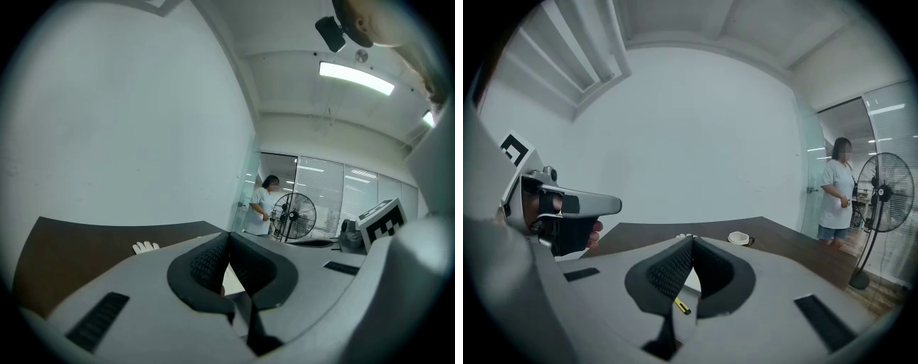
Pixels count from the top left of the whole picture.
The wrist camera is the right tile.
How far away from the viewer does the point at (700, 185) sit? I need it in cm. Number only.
83.0
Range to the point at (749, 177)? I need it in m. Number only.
0.902
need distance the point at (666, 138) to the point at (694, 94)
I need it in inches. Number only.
19.0
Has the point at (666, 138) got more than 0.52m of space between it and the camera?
yep
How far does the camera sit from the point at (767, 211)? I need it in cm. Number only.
96.0
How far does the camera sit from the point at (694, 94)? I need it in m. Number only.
0.780
